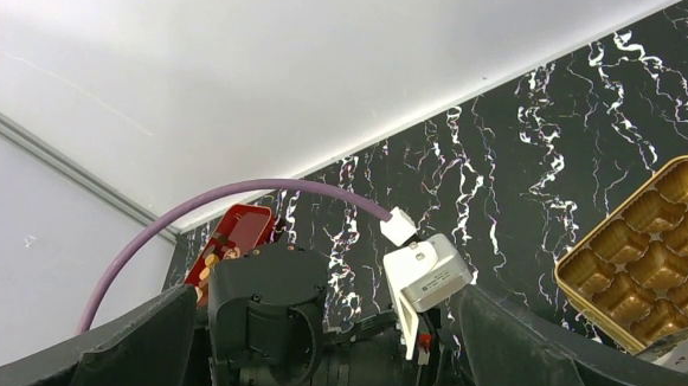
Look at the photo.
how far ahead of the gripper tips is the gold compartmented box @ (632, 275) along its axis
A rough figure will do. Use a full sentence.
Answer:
The approach depth from the fingertips to the gold compartmented box @ (632, 275) is about 184 mm.
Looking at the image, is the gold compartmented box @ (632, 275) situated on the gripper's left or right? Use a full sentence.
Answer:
In the photo, the gold compartmented box @ (632, 275) is found to the right of the gripper.
